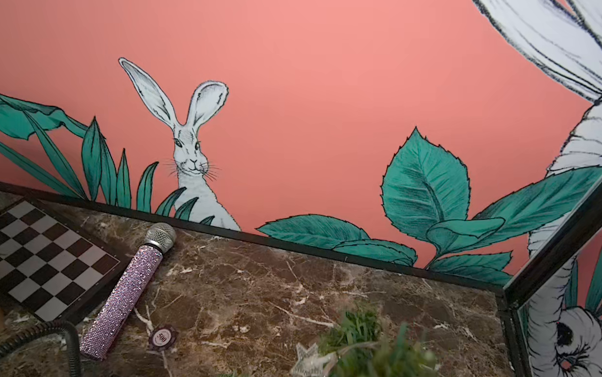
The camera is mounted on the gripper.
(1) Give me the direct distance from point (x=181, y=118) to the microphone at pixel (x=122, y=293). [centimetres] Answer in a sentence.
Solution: The vector from point (x=181, y=118) to the microphone at pixel (x=122, y=293) has a length of 28.4 centimetres.
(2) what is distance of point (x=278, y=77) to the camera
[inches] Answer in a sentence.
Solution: From where the picture was taken, point (x=278, y=77) is about 19.8 inches away.
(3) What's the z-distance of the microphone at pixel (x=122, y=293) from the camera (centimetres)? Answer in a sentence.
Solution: Seen from the camera, the microphone at pixel (x=122, y=293) lies at a depth of 53.2 centimetres.
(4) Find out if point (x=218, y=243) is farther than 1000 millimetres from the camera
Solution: nope
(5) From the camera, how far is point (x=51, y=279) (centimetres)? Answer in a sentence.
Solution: From the lens, point (x=51, y=279) is about 55.2 centimetres away.
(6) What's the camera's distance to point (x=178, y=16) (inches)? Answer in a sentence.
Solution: Point (x=178, y=16) lies at roughly 19.0 inches from the camera.
